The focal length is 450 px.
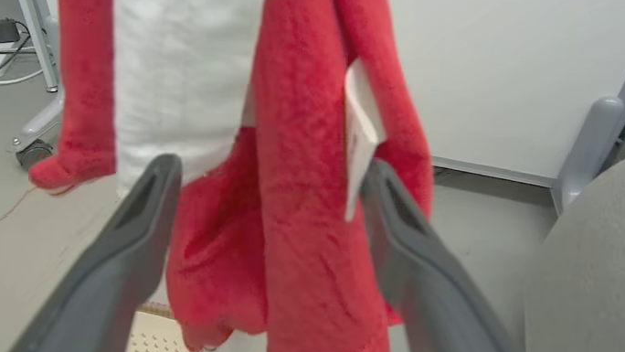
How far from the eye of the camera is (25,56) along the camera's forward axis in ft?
3.748

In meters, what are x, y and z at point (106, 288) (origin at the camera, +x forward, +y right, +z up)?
(0.070, -0.033, -0.018)

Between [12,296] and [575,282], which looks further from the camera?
[12,296]

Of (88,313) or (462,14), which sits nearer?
(88,313)

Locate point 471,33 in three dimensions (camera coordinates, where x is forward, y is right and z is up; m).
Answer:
(0.632, 0.224, 0.202)

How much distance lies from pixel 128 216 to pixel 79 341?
0.091 ft

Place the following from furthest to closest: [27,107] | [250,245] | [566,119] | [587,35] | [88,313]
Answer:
[27,107] > [566,119] > [587,35] > [250,245] > [88,313]

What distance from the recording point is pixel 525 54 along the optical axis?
63.4cm

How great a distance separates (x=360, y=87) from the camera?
105mm

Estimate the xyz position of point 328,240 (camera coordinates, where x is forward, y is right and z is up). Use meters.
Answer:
(0.112, 0.004, -0.016)

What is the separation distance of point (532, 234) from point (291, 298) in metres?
0.753

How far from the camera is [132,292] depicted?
77mm

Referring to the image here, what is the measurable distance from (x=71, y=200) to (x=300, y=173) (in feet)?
2.555

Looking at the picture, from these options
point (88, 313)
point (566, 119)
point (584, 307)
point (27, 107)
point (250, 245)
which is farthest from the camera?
point (27, 107)

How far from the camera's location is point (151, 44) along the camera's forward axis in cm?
9.7

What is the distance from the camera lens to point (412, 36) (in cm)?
65.5

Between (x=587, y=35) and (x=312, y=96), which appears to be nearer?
(x=312, y=96)

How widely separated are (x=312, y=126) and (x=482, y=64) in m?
0.627

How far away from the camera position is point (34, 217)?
73.0cm

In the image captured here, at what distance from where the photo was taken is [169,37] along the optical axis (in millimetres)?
96

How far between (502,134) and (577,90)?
0.122 m

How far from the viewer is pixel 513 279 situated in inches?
27.67

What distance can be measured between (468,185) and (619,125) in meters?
0.261
